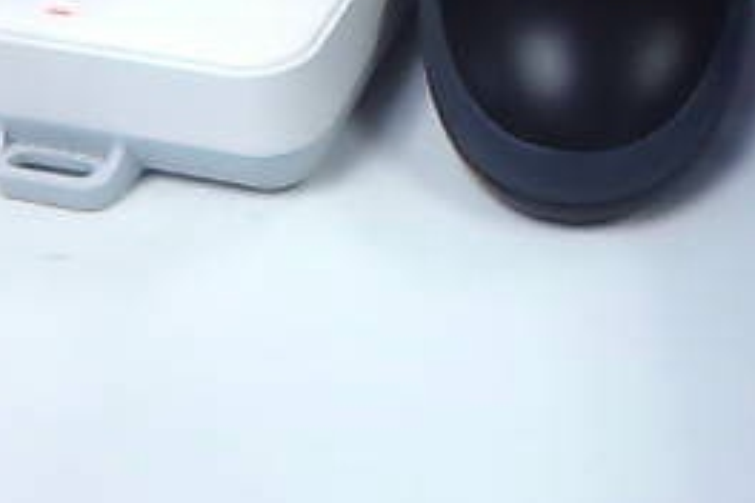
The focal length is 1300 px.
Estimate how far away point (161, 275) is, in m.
0.21
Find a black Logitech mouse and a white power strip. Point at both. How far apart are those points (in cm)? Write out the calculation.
Black Logitech mouse: at (579, 1), depth ≈ 21.9 cm
White power strip: at (204, 44), depth ≈ 21.6 cm
Difference across the image ≈ 6.3 cm
Depth difference = 21.9 - 21.6 = 0.3 cm
Total distance = √(difference across the image² + depth difference²) = √(6.3² + 0.3²) = 6.3 cm
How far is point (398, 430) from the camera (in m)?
0.19
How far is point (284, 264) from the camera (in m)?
0.21
